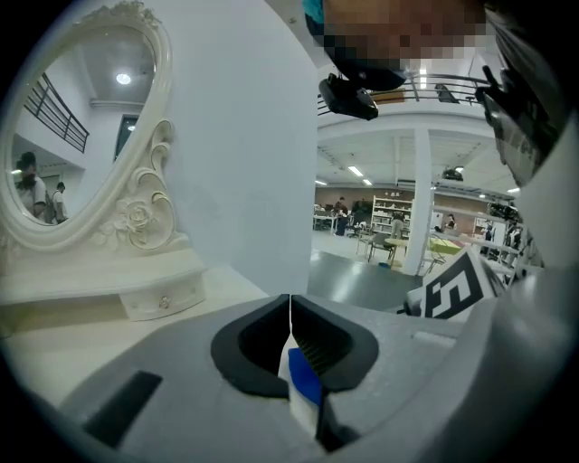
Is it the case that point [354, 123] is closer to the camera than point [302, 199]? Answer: no
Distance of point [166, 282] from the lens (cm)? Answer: 17.9 centimeters from the camera.
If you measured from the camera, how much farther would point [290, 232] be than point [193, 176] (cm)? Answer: Depth difference is 37.3 centimeters.
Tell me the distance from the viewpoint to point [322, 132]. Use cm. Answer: Around 263.5 centimeters.
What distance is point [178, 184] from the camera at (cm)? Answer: The depth is 30.0 centimeters.
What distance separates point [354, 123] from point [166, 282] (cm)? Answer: Roughly 326.7 centimeters.
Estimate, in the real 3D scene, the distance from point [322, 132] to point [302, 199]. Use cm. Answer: Estimated: 283.1 centimeters.
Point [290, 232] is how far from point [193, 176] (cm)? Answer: 49.2 centimeters or so.
